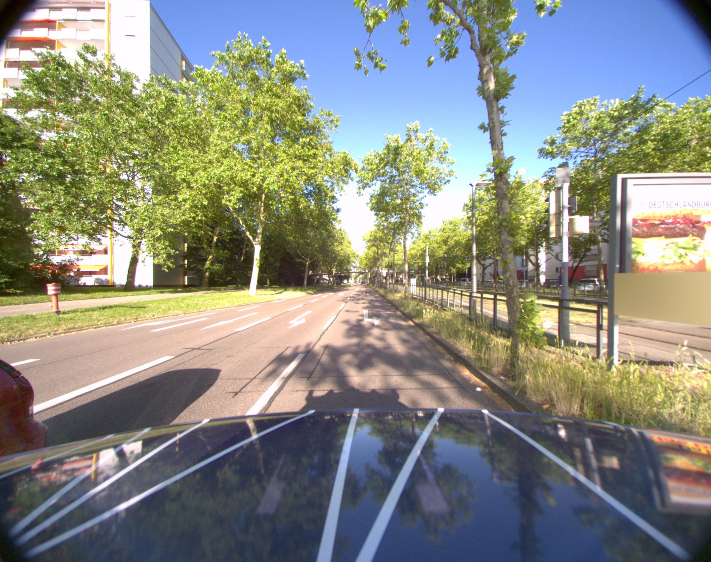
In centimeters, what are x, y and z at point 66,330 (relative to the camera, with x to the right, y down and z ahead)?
(-1010, 161, 869)

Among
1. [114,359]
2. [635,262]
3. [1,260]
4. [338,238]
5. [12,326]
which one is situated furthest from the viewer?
[338,238]

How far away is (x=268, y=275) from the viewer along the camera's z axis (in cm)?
4556

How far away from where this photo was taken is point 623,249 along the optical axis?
126 inches

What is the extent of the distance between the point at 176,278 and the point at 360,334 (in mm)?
43135

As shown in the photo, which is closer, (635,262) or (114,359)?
(635,262)

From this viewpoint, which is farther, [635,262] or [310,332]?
[310,332]

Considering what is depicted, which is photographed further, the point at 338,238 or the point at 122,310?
the point at 338,238

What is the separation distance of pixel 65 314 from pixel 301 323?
9.84 meters

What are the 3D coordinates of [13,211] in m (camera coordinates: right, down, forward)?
(-19.07, -4.01, 13.88)

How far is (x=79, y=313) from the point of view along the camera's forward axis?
35.3 ft

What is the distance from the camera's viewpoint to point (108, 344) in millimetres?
7458

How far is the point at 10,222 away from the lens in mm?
13825

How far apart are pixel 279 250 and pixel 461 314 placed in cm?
5045

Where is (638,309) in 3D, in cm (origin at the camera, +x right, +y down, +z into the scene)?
(356, 33, 316)

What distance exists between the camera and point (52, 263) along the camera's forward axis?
1499cm

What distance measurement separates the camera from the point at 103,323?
391 inches

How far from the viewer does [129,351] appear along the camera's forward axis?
6686 mm

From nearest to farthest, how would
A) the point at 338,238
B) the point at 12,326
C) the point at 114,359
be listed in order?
the point at 114,359 < the point at 12,326 < the point at 338,238

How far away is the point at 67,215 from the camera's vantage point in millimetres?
14158

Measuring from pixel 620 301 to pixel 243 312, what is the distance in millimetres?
15134

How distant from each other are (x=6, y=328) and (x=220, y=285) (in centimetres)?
2932

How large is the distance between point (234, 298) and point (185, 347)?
13948mm
